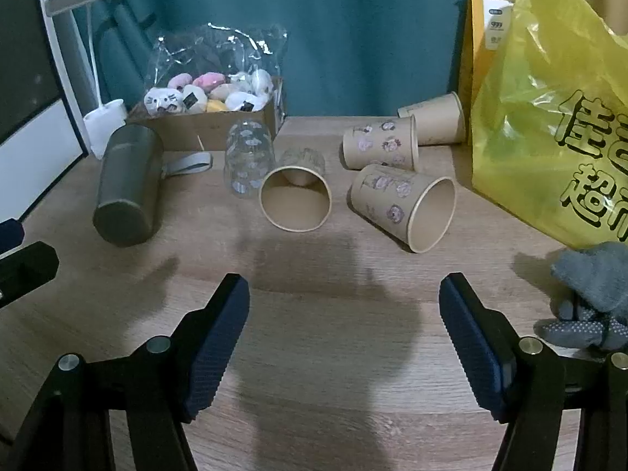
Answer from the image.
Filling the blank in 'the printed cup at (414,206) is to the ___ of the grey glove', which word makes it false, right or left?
right
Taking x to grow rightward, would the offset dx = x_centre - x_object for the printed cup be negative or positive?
negative
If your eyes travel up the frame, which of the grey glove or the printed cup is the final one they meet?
the printed cup
